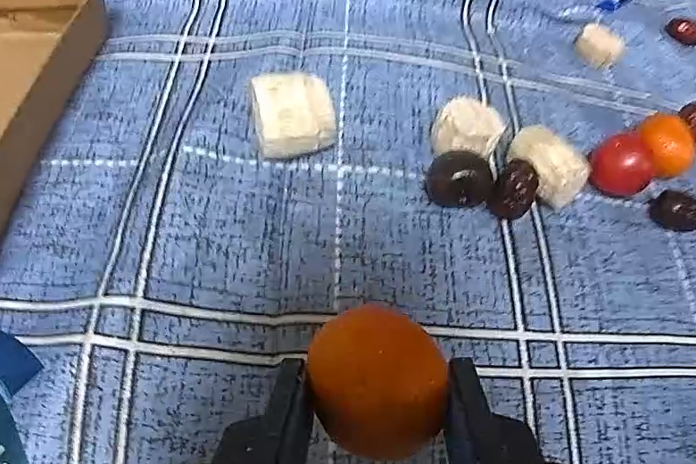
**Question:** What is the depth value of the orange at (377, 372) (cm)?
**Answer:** It's 10.5 centimeters away.

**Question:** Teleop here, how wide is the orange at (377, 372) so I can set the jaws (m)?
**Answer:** I'd put it at 0.028 meters.

